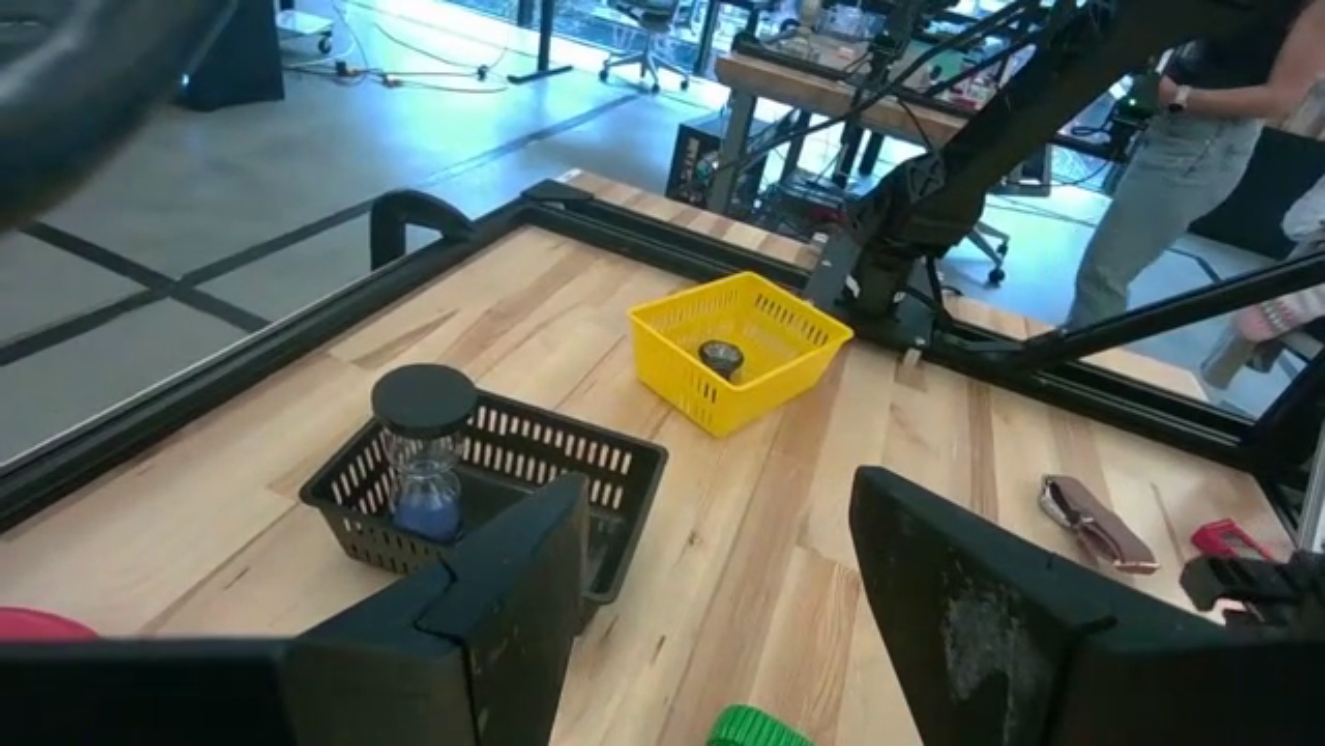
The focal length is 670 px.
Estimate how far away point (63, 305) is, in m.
1.773
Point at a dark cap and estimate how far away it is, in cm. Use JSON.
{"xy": [425, 394], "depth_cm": 30.5}
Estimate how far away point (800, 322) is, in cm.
56.0
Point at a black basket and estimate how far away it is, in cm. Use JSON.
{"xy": [526, 444], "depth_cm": 39.4}
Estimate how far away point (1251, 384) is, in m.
2.034
